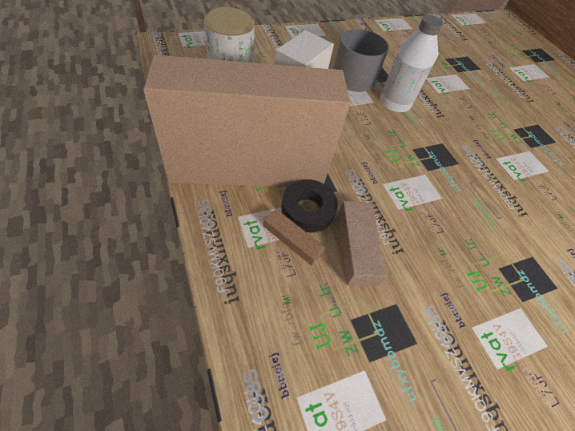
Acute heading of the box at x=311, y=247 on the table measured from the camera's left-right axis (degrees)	41
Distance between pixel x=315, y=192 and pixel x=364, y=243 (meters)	0.092
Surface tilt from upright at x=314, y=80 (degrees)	90
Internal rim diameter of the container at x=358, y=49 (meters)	0.077
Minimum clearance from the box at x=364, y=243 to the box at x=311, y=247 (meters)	0.025
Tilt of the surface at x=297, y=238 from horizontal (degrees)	0
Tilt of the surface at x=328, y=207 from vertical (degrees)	90
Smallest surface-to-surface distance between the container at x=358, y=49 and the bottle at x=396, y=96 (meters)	0.019
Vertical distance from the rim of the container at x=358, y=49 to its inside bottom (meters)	0.062
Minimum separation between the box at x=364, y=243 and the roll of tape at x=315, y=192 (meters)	0.005
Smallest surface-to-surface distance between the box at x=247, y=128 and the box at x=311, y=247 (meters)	0.047
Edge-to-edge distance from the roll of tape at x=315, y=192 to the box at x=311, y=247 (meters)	0.003
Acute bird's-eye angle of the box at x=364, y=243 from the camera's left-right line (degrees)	89
